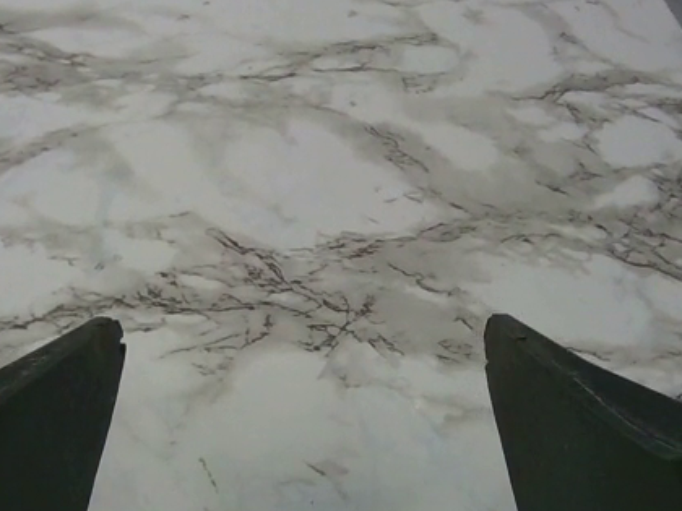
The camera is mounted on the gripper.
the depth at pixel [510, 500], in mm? 225
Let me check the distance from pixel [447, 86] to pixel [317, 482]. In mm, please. 233
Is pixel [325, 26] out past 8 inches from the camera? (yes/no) Yes.
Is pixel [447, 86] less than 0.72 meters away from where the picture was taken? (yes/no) Yes.
